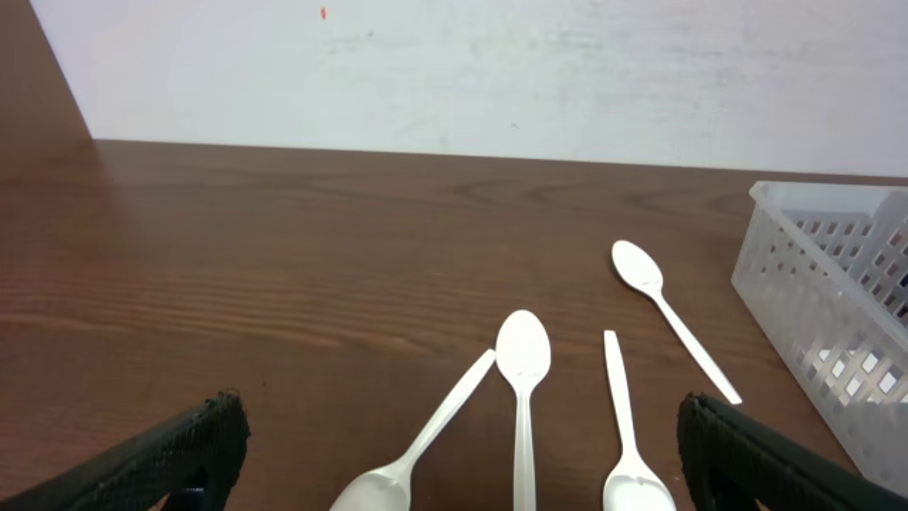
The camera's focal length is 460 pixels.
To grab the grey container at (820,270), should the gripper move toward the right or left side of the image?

right

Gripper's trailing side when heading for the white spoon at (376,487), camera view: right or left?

right

